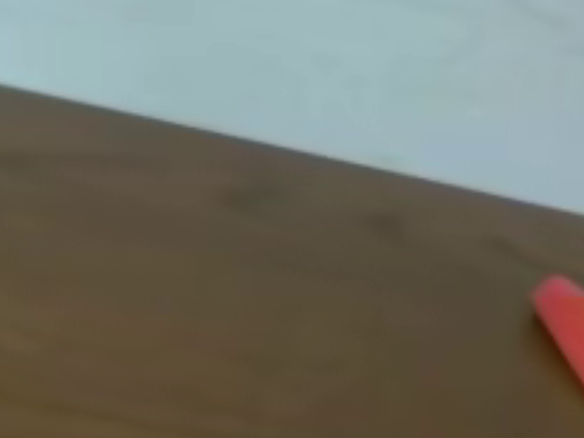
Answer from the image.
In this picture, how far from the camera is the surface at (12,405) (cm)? 34.1 centimetres.
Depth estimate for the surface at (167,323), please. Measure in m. 0.412 metres.
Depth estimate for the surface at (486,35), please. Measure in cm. 59.2 centimetres.
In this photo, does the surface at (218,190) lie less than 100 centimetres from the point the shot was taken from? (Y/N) Y.
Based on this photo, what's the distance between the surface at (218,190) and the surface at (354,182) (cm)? 10.2 centimetres.
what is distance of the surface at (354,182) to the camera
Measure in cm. 59.6 centimetres.
